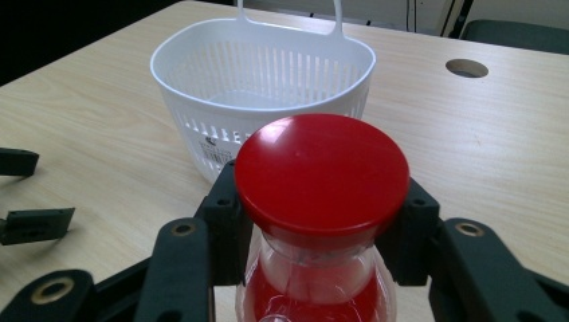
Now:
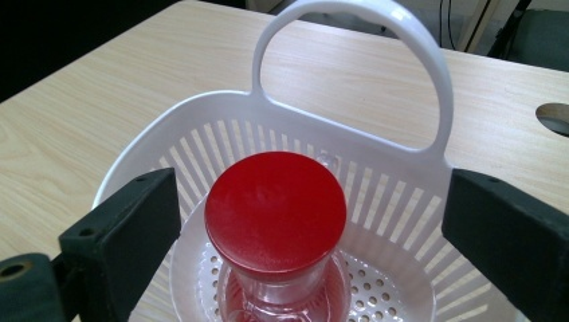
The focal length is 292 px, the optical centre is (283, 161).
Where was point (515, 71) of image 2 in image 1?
[436, 41]
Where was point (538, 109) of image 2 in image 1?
[448, 63]
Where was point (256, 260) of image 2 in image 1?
moved
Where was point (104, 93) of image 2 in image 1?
[124, 60]
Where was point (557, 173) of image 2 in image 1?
[452, 95]
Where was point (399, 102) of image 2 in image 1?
hidden
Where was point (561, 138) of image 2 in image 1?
[459, 77]
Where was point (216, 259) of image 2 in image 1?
hidden
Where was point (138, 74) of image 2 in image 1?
[151, 48]
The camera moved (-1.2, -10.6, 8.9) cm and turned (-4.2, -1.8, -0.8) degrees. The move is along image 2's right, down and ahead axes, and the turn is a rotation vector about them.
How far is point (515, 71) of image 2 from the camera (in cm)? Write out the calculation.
In image 1: (436, 41)
Lens distortion: small
Without the rotation = (436, 41) rotated by (4.2, 1.8, 0.8) degrees = (455, 15)
Disparity in x = 455 - 515 = -60 px
Pixels from centre = 455 - 283 = 172 px
Depth = (focal length * move right - pixels from centre * move ahead) / disparity = (292 * (-1.2) - 172 * 8.9) / (-60) = (-350.4 - 1530.8) / (-60) = -1881.2 / (-60) = 31.4 cm
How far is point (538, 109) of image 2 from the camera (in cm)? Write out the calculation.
In image 1: (448, 63)
Lens distortion: small
Without the rotation = (448, 63) rotated by (4.2, 1.8, 0.8) degrees = (467, 39)
Disparity in x = 467 - 538 = -71 px
Pixels from centre = 467 - 283 = 184 px
Depth = (focal length * move right - pixels from centre * move ahead) / disparity = (292 * (-1.2) - 184 * 8.9) / (-71) = (-350.4 - 1637.6) / (-71) = -1988 / (-71) = 28.0 cm
